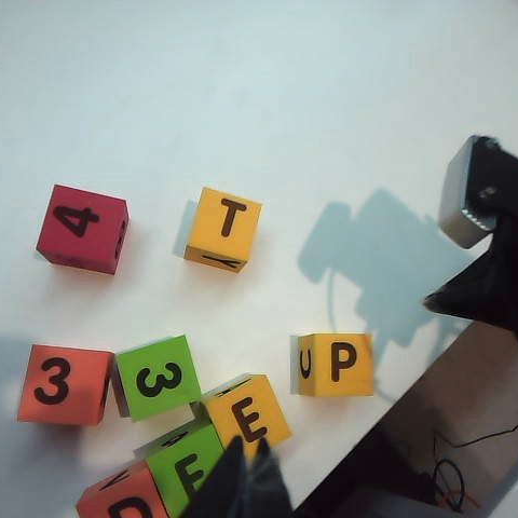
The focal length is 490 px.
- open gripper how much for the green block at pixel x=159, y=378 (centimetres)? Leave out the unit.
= 5.1
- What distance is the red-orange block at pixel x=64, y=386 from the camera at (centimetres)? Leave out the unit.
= 33.8
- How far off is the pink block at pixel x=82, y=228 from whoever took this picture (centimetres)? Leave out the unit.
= 36.1
